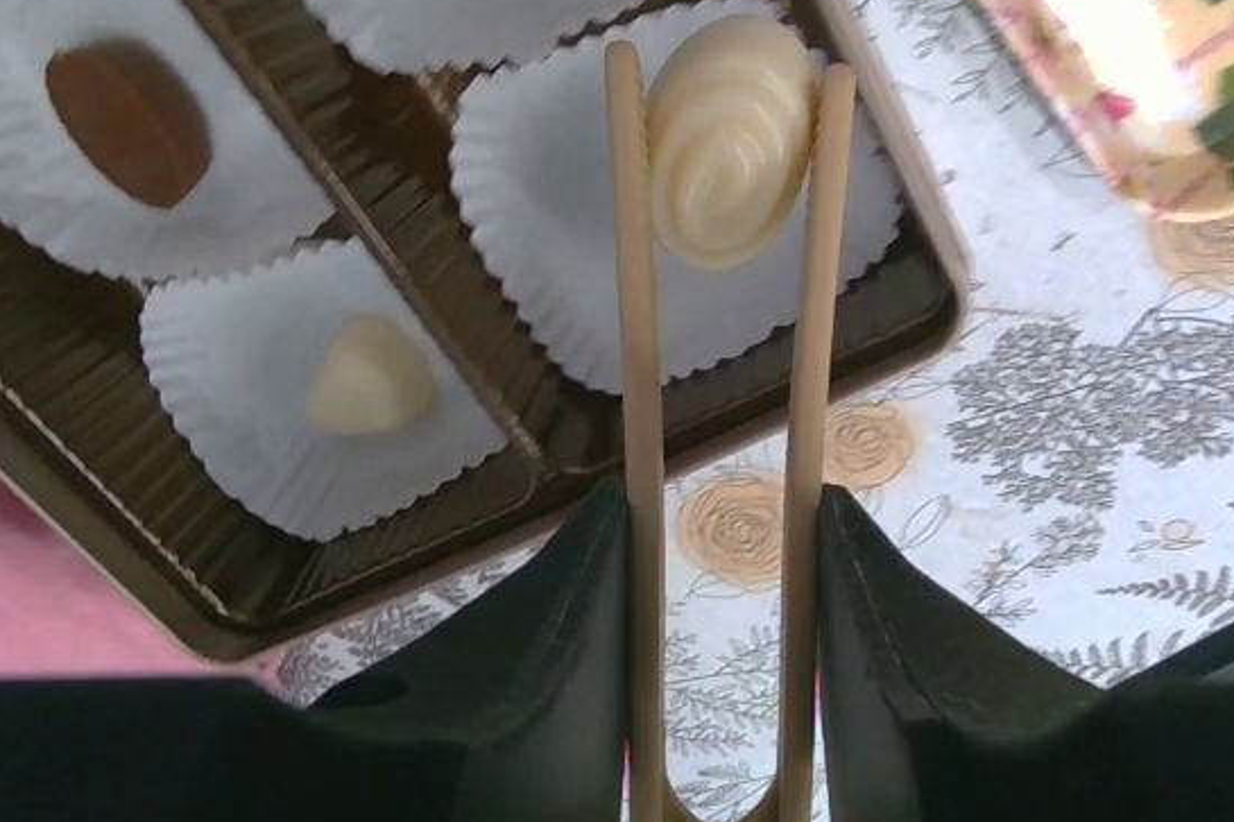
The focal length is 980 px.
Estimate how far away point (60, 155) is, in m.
0.223
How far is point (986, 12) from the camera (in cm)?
20.4
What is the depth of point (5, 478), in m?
0.203
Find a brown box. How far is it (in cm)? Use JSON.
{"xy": [53, 469], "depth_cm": 21.2}
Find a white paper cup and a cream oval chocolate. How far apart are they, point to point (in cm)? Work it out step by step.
White paper cup: pixel (542, 263), depth ≈ 22.2 cm
Cream oval chocolate: pixel (725, 137), depth ≈ 13.8 cm
Offset across the image ≈ 4.4 cm
Depth offset = 22.2 - 13.8 = 8.4 cm
Total distance = √(offset across the image² + depth offset²) = √(4.4² + 8.4²) = 9.5 cm
